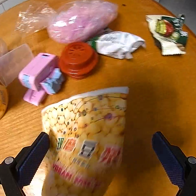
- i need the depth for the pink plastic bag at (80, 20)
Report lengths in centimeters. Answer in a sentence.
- The depth at the pink plastic bag at (80, 20) is 16.7 cm.
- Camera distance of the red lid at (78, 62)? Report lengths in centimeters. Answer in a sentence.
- The camera sees the red lid at (78, 62) at a depth of 15.2 cm.
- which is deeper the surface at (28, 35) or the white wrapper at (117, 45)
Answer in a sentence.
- Comparing how far the surface at (28, 35) and the white wrapper at (117, 45) are from the camera, the farther is the surface at (28, 35).
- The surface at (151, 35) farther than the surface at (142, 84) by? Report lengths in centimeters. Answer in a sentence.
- The distance from the camera to the surface at (151, 35) exceeds that to the surface at (142, 84) by 4.3 cm.
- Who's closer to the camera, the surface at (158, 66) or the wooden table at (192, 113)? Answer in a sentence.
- Of the surface at (158, 66) and the wooden table at (192, 113), nearest the camera position is the wooden table at (192, 113).
